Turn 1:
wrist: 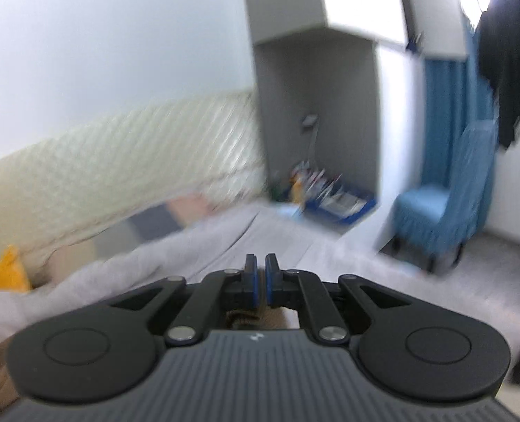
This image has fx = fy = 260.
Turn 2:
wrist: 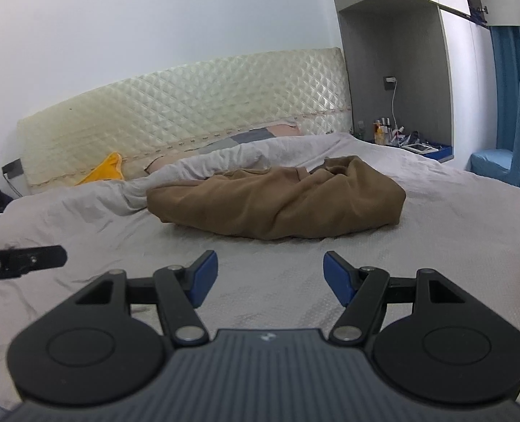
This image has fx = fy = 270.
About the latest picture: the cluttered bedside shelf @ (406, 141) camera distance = 50.7 inches
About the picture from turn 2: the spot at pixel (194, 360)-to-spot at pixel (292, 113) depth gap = 47.1 inches
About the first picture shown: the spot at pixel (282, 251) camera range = 30.8 inches
